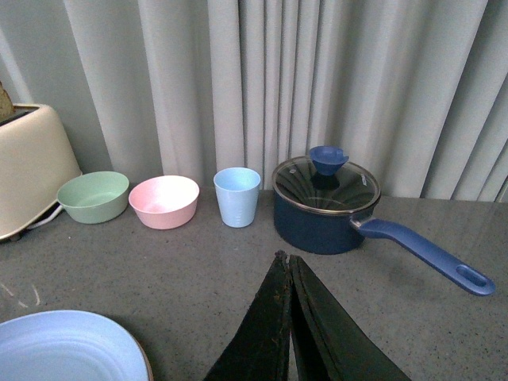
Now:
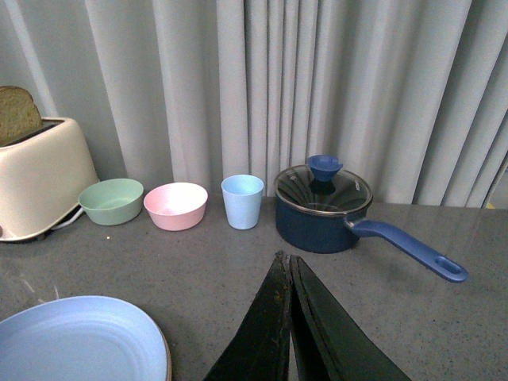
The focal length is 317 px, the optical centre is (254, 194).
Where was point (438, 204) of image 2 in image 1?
[448, 198]
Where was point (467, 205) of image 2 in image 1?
[479, 198]
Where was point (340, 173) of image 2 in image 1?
[345, 166]
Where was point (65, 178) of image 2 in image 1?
[42, 172]
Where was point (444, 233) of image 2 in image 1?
[455, 231]
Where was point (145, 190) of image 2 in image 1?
[131, 184]
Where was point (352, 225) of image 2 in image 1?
[358, 224]
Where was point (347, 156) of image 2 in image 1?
[351, 147]
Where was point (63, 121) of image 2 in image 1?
[37, 108]
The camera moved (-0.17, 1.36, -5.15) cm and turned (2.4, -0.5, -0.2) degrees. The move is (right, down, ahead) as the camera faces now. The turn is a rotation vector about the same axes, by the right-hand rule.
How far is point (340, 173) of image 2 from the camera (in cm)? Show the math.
Match in image 1: (345, 166)
Lens distortion: small
Corrected for the turn = (345, 166) rotated by (-2.4, 0.5, 0.2) degrees = (348, 180)
Parallax in x = 348 − 340 = 8 px, too small to triangulate
Estimated depth ≈ 59.9 cm
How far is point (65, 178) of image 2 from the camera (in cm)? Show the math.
Match in image 1: (42, 172)
Lens distortion: small
Corrected for the turn = (42, 172) rotated by (-2.4, 0.5, 0.2) degrees = (46, 185)
Parallax in x = 46 − 65 = -19 px
Pixels from centre = 46 − 254 = -208 px
Depth = (focal length × move right − pixels from centre × move ahead) ÷ parallax = (317 × (-0.17) − (-208) × (-5.15)) ÷ (-19) = (-53.89 − 1071.2) ÷ (-19) = -1125.09 ÷ (-19) = 59.2 cm
